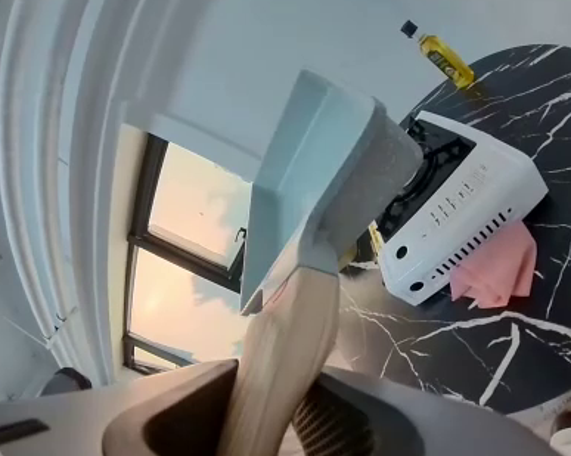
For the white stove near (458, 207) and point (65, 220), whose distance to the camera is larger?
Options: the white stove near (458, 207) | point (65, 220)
point (65, 220)
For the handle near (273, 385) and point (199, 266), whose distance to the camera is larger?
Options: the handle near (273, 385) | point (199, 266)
point (199, 266)
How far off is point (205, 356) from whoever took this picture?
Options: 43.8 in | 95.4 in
95.4 in
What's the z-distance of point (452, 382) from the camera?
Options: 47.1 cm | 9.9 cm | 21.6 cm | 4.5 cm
21.6 cm
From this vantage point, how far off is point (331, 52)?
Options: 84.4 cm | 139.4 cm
84.4 cm
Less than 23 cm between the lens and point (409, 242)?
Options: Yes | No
No
